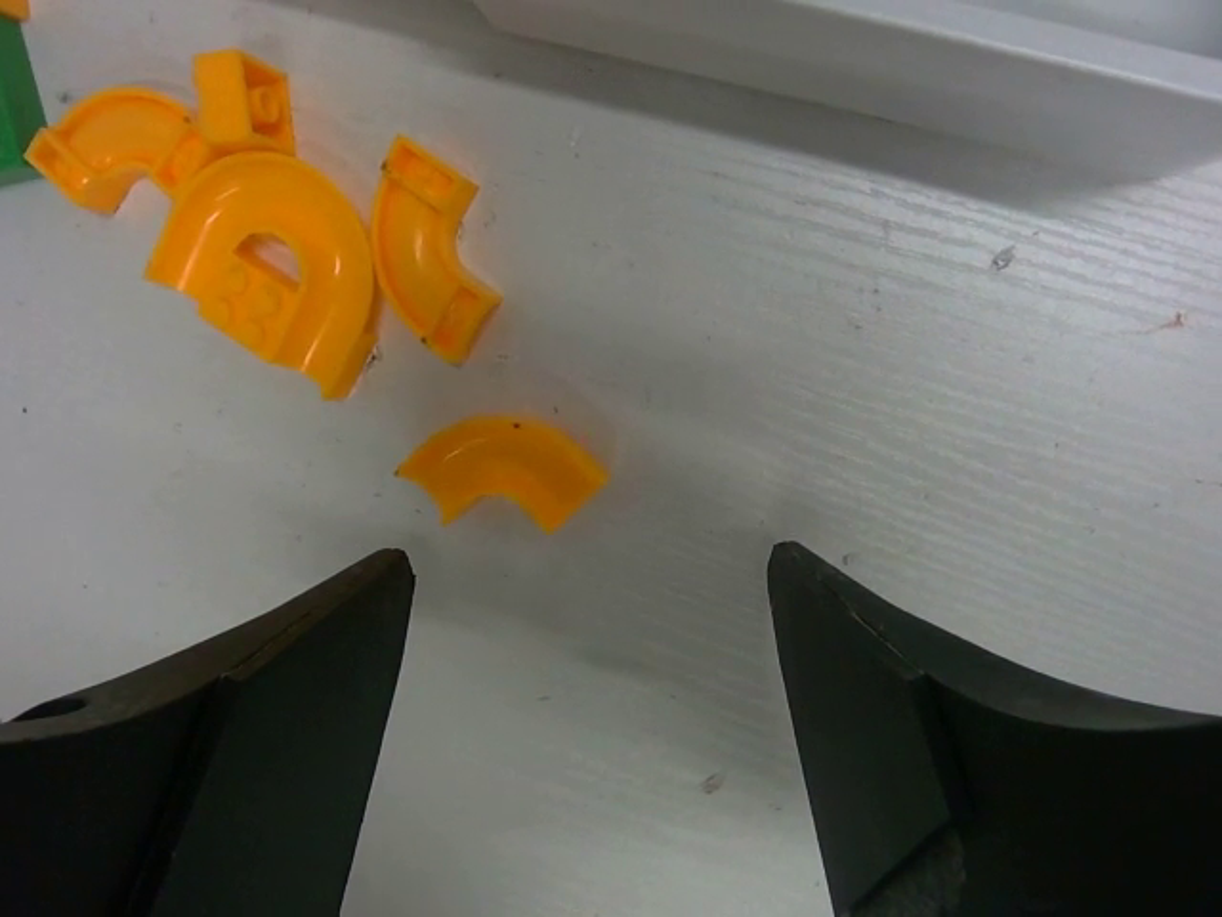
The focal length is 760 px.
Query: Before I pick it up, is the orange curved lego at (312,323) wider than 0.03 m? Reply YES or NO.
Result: YES
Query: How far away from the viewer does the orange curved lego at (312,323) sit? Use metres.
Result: 0.154 m
